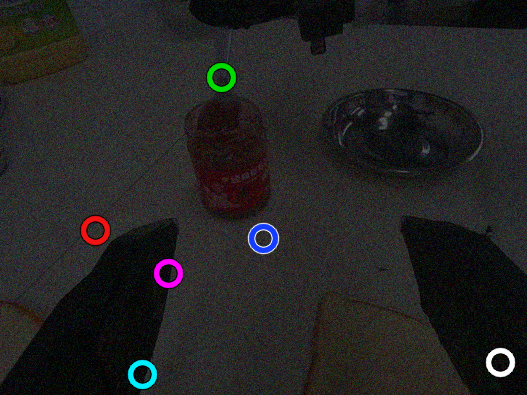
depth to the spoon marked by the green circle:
8.9 inches
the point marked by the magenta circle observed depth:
3.6 inches
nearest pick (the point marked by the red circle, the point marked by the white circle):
the point marked by the white circle
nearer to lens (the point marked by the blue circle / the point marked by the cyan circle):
the point marked by the cyan circle
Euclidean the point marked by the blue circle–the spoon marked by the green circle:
4.7 inches
